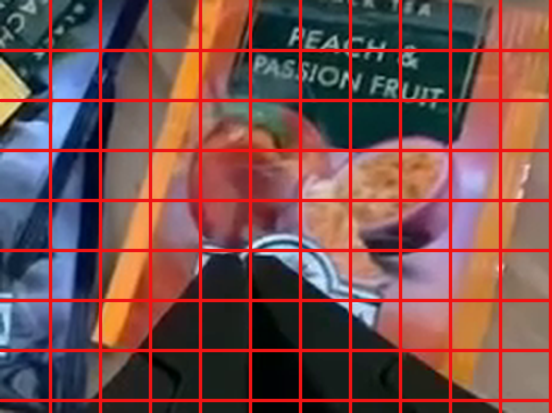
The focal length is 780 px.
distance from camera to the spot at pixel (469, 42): 137 mm.
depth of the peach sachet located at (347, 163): 137 mm.
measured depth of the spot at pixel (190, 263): 137 mm.
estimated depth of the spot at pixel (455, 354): 128 mm.
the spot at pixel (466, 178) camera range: 133 mm.
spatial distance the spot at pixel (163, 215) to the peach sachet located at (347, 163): 34 mm.
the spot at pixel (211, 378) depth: 69 mm.
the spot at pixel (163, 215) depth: 141 mm.
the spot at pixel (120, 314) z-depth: 138 mm.
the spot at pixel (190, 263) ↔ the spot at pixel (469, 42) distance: 62 mm.
